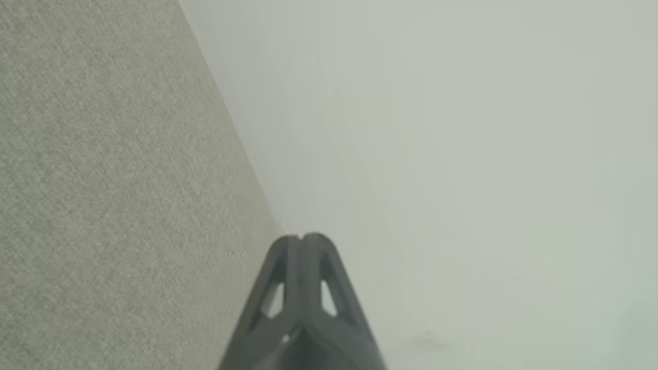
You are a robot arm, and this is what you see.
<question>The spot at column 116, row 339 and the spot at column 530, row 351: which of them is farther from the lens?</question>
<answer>The spot at column 530, row 351</answer>
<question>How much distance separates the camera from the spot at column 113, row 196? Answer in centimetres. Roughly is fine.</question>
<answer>24 cm</answer>
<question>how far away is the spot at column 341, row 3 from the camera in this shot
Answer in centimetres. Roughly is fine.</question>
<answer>58 cm</answer>
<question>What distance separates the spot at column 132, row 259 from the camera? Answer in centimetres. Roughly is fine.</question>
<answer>24 cm</answer>
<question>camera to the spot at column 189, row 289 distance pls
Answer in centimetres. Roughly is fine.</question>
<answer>29 cm</answer>
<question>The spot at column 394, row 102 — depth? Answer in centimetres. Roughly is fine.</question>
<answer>65 cm</answer>
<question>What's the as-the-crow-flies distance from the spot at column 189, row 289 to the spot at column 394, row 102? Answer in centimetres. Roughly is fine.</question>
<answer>42 cm</answer>
